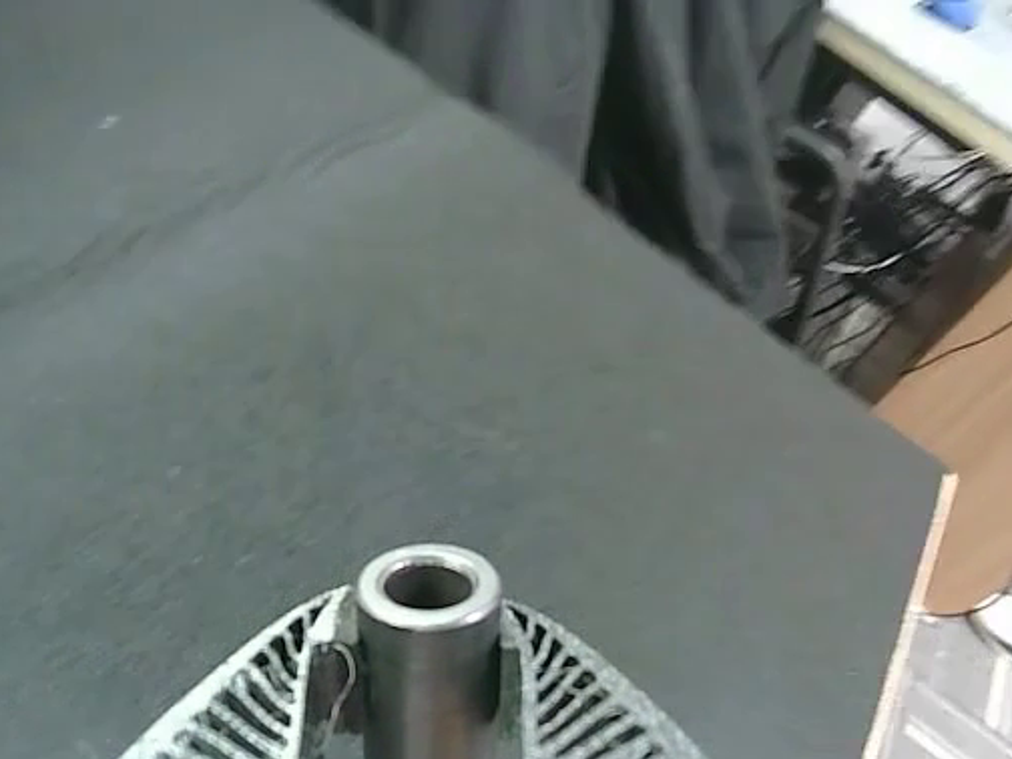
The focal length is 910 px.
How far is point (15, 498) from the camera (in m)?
0.249
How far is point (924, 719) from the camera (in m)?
1.184
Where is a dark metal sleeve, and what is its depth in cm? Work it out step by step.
Pixel: (426, 685)
Edge pixels: (354, 689), (498, 689)
Size in pixels = 498 - 354 = 144 px
True size: about 2.0 cm
Depth = focal length * true size / size in pixels = 910 * 2.0 / 144 = 12.6 cm
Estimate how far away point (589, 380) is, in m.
0.370
